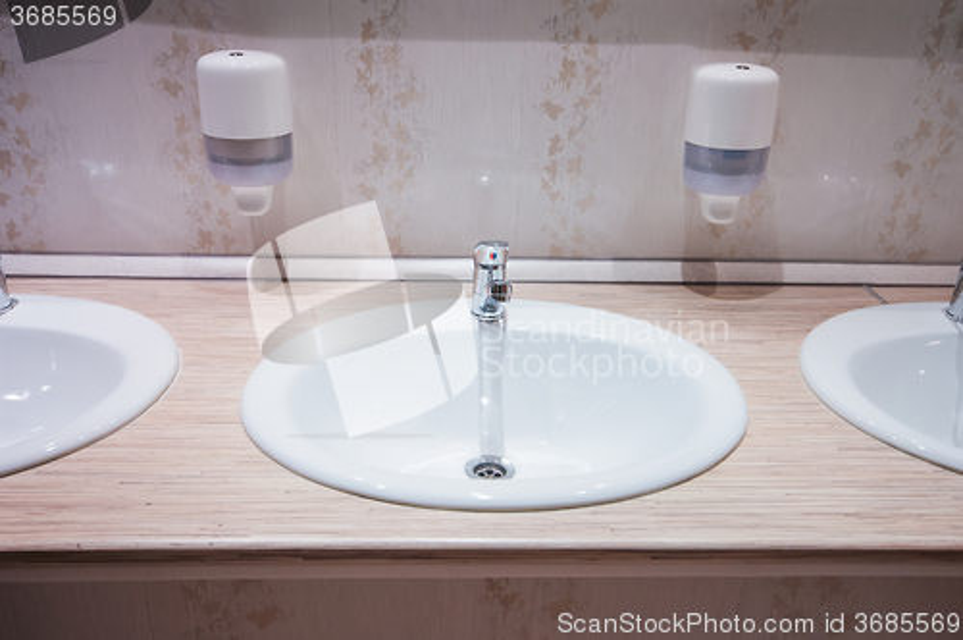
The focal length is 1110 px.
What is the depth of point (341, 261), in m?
1.429
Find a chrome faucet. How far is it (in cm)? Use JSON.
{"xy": [490, 280], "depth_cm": 127.3}
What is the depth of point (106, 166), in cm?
137.2
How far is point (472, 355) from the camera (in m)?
1.315
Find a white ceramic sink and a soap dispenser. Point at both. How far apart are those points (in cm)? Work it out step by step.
White ceramic sink: at (534, 421), depth ~ 129.2 cm
Soap dispenser: at (247, 124), depth ~ 125.4 cm
Gap in the image plane ~ 47.2 cm
Depth gap = 129.2 - 125.4 = 3.8 cm
Straight-line distance = sqrt(gap in the image plane**2 + depth gap**2) = sqrt(47.2**2 + 3.8**2) = 47.4 cm
